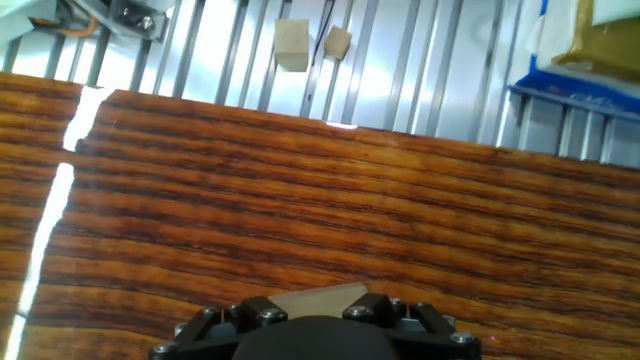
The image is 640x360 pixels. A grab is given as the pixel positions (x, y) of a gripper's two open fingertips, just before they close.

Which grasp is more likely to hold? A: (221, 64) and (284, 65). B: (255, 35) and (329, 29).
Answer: B

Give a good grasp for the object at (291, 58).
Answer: [[266, 48], [320, 49]]

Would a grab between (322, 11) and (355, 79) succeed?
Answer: Yes

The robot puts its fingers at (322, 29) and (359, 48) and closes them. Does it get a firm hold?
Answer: Yes

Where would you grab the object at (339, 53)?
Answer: [[329, 63], [345, 27]]

